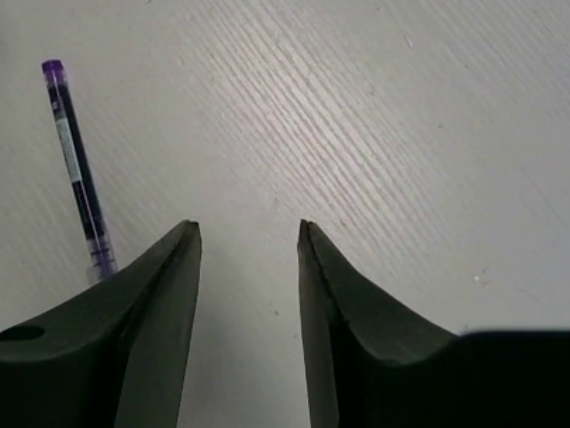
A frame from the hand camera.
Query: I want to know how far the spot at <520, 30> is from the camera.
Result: 27.3 centimeters
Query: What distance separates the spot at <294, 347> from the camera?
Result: 26.3 centimeters
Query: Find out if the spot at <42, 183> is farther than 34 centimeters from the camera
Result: nope
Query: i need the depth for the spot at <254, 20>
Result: 26.2 centimeters
